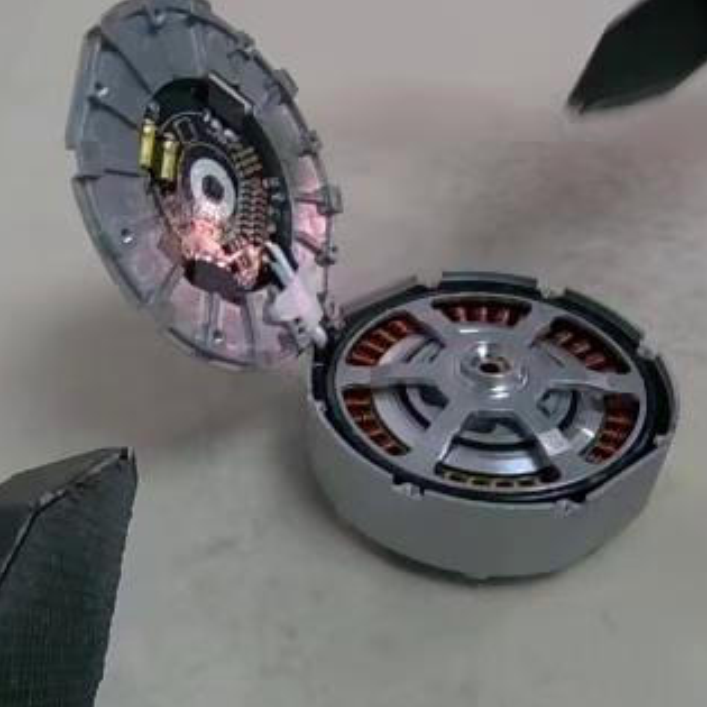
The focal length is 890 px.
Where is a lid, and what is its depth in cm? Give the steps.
Pixel: (207, 200)
Endpoints: (126, 1), (276, 361)
Apparent size = sqrt((276 - 126)^2 + (361 - 1)^2) = 390 px
Actual size ≈ 7.7 cm
Distance = focal length * actual size / apparent size = 890 * 7.7 / 390 = 17.6 cm
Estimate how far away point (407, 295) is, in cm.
22.1
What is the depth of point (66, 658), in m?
0.079
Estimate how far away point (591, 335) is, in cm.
21.0
